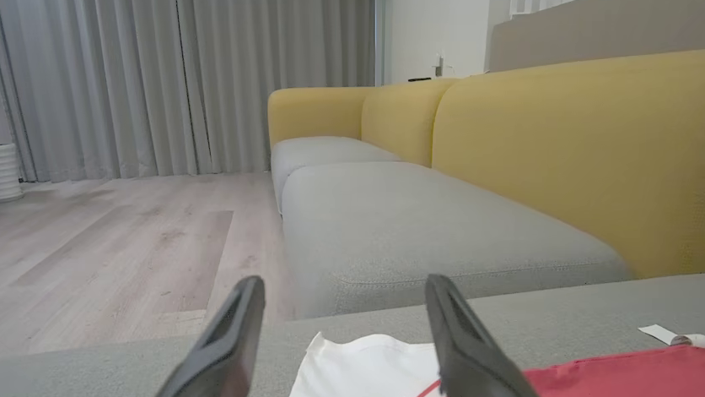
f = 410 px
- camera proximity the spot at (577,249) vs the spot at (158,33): The spot at (577,249)
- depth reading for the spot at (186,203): 8.3 ft
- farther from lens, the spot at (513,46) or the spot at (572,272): The spot at (513,46)
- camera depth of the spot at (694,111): 2.2 ft
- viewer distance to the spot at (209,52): 11.2 ft
